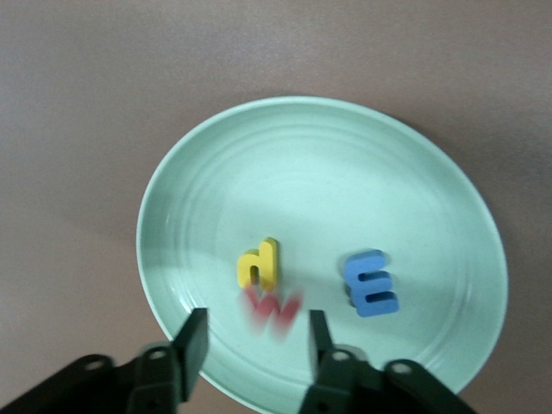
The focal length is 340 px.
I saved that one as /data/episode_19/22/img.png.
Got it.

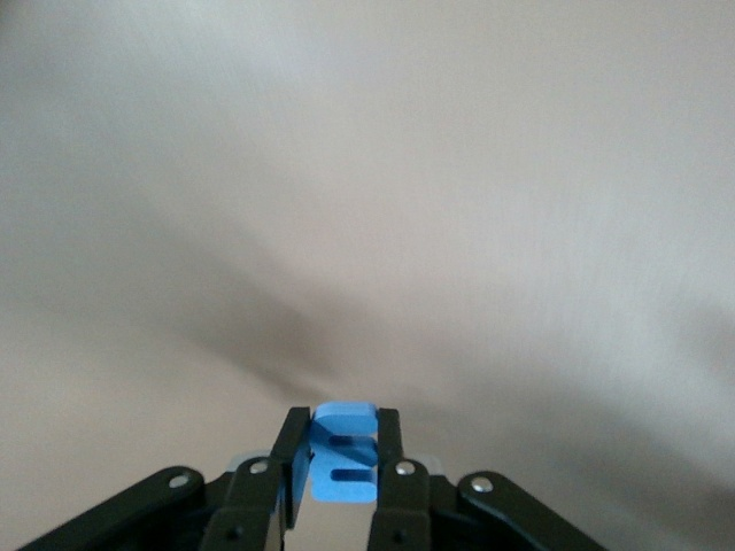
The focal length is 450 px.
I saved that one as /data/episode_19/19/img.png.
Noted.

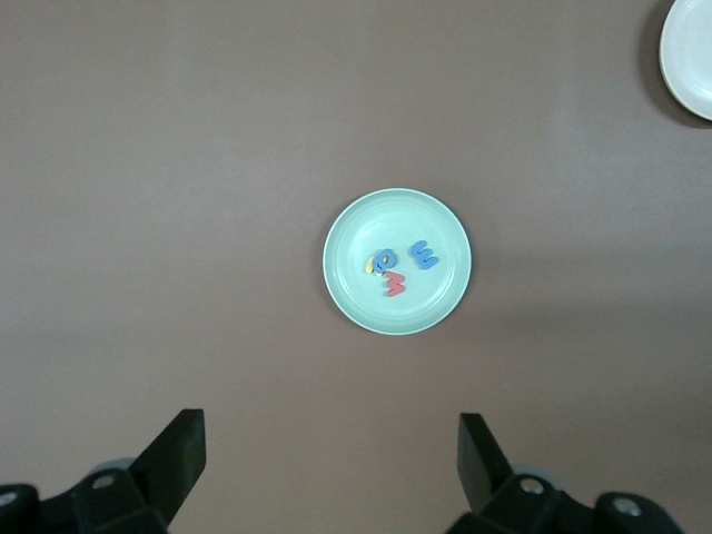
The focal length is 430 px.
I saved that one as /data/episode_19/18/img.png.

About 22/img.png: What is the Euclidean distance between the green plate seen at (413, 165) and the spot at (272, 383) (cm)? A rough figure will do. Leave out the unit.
17

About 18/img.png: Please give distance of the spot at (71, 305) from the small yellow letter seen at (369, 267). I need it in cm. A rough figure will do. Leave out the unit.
45

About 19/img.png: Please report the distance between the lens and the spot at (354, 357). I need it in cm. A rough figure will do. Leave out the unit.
21

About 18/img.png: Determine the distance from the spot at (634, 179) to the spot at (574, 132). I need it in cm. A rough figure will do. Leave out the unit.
10

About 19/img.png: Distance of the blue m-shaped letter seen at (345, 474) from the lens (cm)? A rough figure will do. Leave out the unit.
16

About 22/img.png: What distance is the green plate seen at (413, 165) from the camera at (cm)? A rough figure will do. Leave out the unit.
16

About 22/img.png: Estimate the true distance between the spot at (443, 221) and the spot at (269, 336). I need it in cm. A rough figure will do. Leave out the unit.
13

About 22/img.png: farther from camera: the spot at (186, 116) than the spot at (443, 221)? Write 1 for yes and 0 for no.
1

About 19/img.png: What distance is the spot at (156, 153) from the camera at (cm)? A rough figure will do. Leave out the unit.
19

